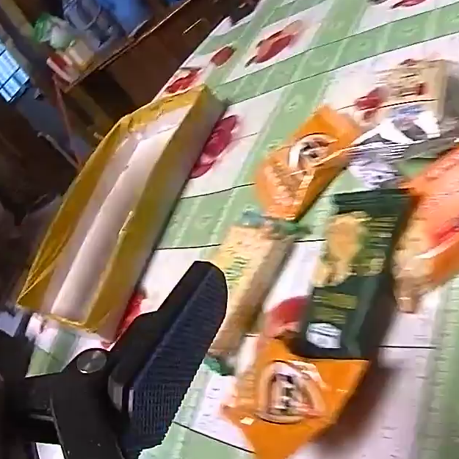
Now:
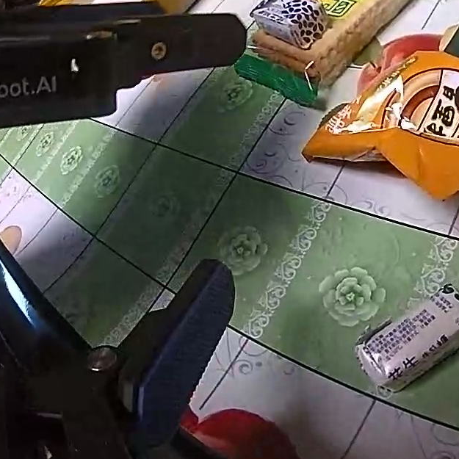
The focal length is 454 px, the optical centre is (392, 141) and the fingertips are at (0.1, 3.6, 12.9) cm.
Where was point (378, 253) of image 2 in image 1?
out of view
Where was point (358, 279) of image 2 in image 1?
out of view
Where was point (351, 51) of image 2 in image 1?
[243, 322]
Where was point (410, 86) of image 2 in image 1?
[262, 375]
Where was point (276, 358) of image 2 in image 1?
out of view
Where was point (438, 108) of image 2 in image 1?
[282, 390]
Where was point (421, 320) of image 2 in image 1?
out of view
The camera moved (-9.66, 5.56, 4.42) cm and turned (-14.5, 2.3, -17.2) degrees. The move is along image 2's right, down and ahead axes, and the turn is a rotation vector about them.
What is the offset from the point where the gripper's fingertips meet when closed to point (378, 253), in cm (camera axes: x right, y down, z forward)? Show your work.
In image 1: out of view, so can't triangulate
Estimated depth ≈ 15.0 cm
Right of the camera = (x - centre x) × depth / focal length = (378 - 392) × 15.0 / 454 = -0.5 cm
Down from the camera = (y - centre y) × depth / focal length = (253 - 141) × 15.0 / 454 = 3.7 cm
From the fingertips = (right, down, depth) - fingertips = (-0.5, 3.7, 15.0) - (0.1, 3.6, 12.9) = (-0.6, 0.1, 2.1) cm
If I closed now, would that point be between the fingertips? no
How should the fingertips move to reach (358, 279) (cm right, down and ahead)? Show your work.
In image 1: out of view, so can't triangulate
Estimated depth ≈ 14.5 cm
Right of the camera ≈ -1.1 cm
Down from the camera ≈ 4.6 cm
From the fingertips = (right, down, depth) - fingertips = (-1.1, 4.6, 14.5) - (0.1, 3.6, 12.9) = (-1.2, 1.0, 1.6) cm
If I closed now, would that point be between the fingertips? maybe
